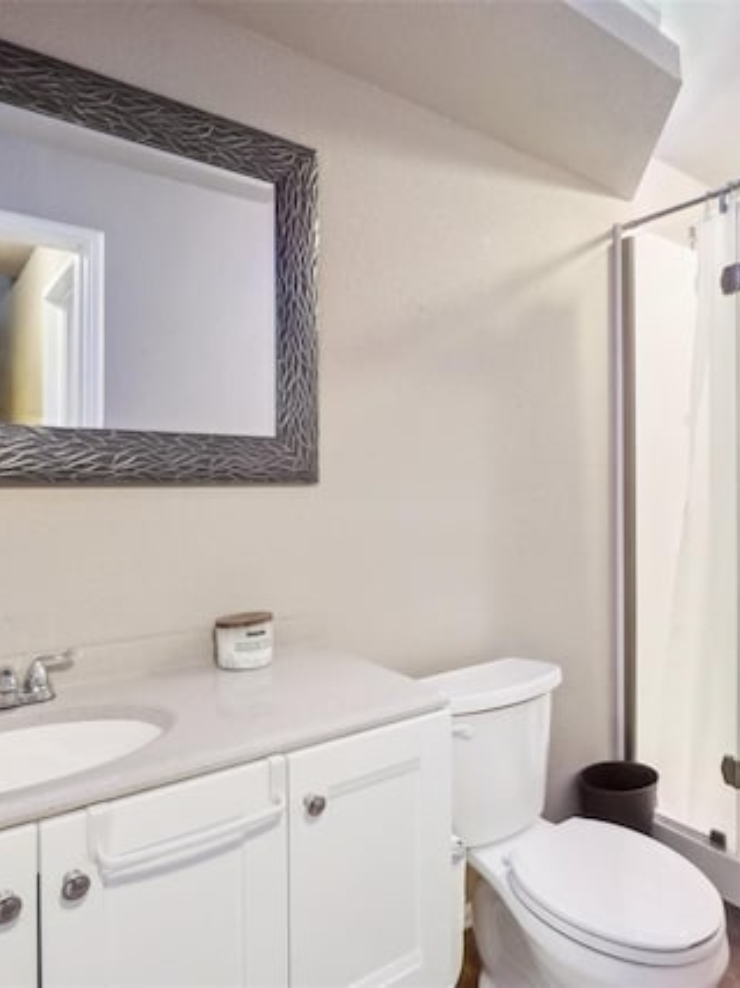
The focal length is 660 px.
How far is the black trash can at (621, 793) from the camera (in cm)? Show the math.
Edge pixels: (575, 797), (657, 797)
Real span: about 25.0 cm
Span in pixels = 657 - 575 = 82 px
Distance = focal length * real span / span in pixels = 660 * 25.0 / 82 = 201.2 cm
